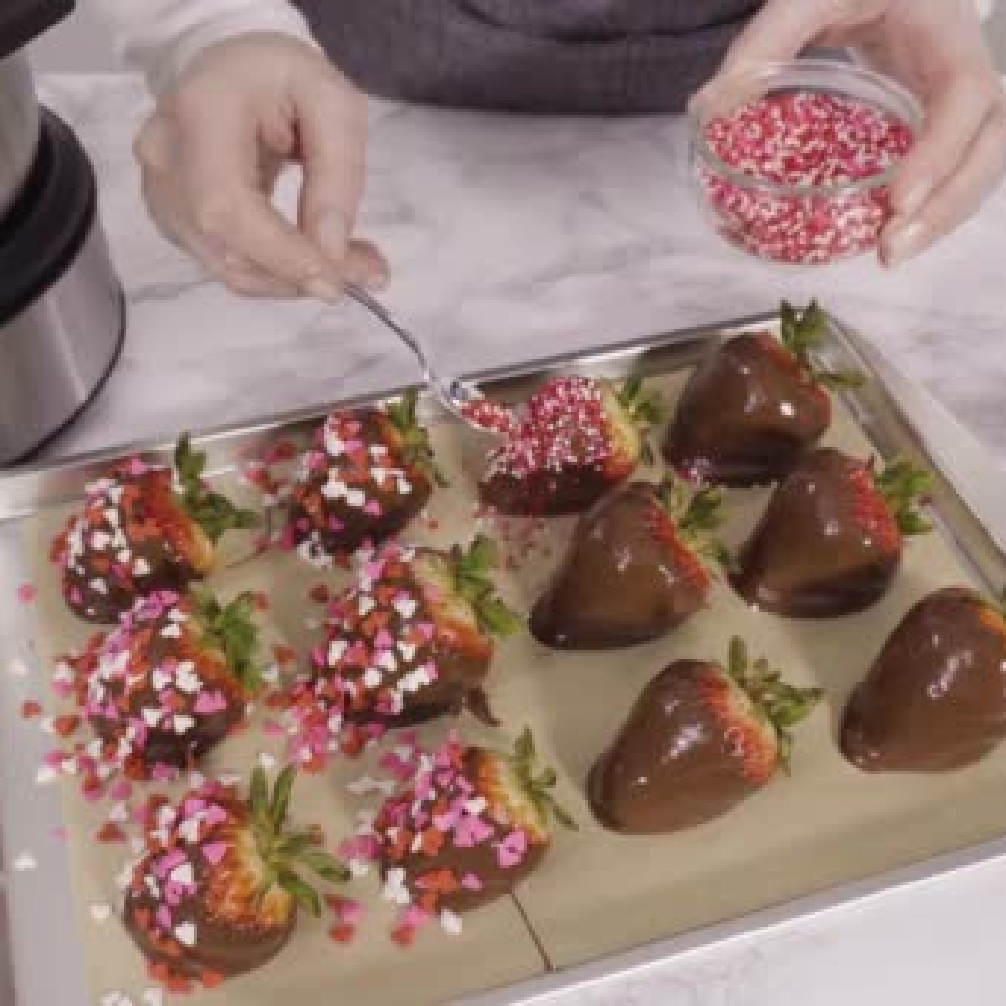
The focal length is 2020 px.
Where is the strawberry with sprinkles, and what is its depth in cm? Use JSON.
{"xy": [401, 648], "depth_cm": 46.2}
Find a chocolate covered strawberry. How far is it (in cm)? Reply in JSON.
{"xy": [695, 745], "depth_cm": 44.5}
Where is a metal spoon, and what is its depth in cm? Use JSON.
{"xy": [433, 377], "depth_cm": 53.2}
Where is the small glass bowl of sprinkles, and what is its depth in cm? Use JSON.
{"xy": [804, 160], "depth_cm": 55.1}
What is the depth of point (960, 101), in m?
0.526
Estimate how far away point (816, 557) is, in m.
0.482
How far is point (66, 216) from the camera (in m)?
0.487
